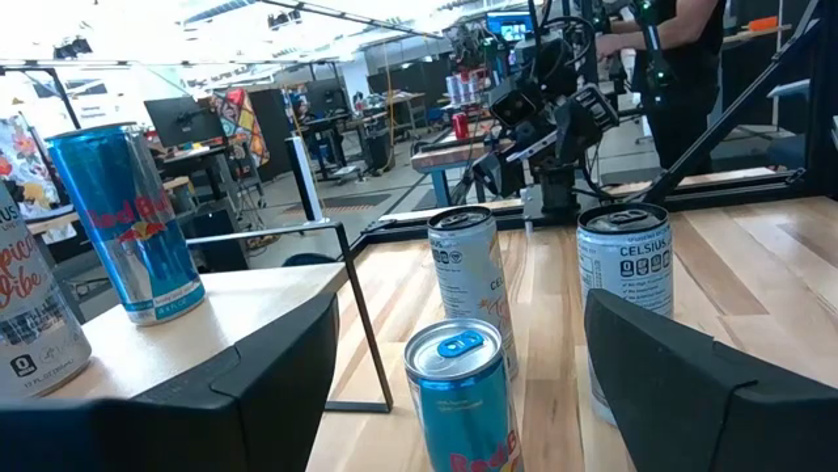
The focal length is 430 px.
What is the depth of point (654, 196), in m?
0.70
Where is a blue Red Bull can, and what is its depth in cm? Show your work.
Pixel: (460, 395)
Endpoints: (415, 406), (509, 391)
Size in the image = √((509 - 415)² + (406 - 391)²) = 95 px
Physical size ≈ 4.9 cm
Depth = focal length · physical size / size in the image = 430 · 4.9 / 95 = 22.2 cm
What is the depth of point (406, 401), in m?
0.39
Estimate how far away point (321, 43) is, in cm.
500.3
